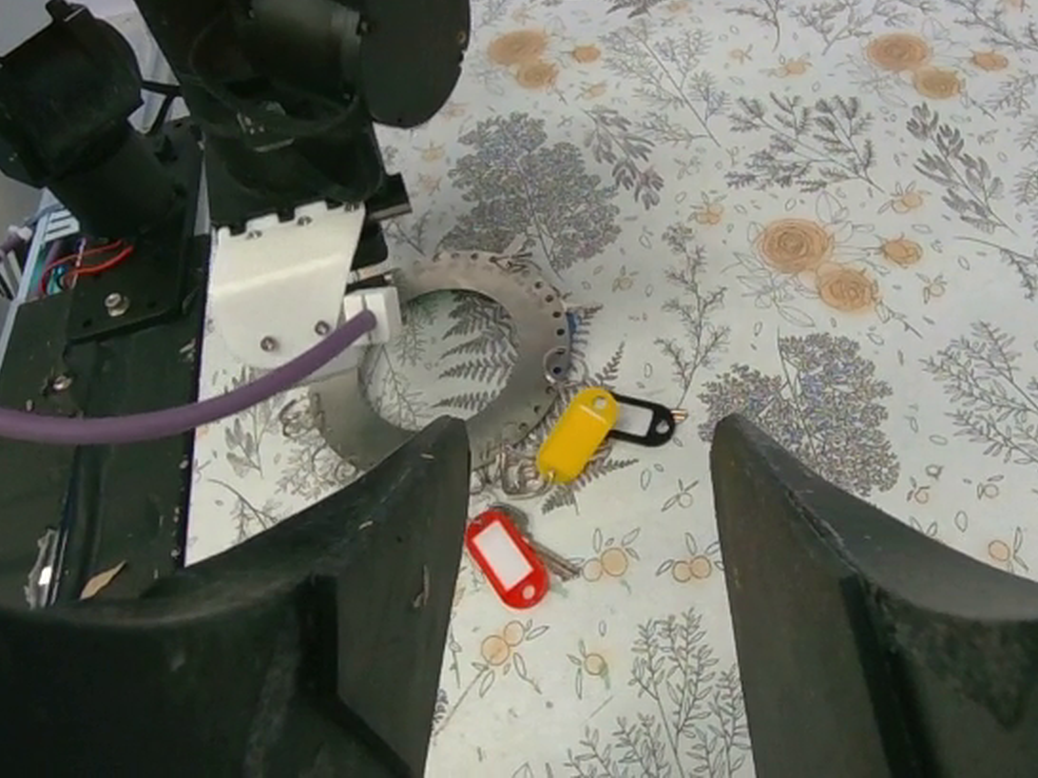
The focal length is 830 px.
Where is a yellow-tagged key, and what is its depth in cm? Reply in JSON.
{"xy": [576, 432], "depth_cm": 37.9}
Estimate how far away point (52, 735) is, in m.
0.042
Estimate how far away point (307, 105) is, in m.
0.278
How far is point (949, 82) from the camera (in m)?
0.504
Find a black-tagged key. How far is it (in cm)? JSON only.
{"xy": [645, 421], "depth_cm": 39.2}
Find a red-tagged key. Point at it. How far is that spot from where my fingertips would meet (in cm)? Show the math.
Where the fingertips would meet: at (588, 432), depth ≈ 14.9 cm
Red-tagged key: at (504, 556), depth ≈ 35.9 cm
Forward = object depth − fingertip depth = 35.9 − 14.9 = 21.0 cm
Right of the fingertips ≈ -3.8 cm
Down from the fingertips ≈ 8.0 cm
Total distance = √(forward² + right² + down²) = √(21.0² + (-3.8)² + 8.0²) = 22.8 cm
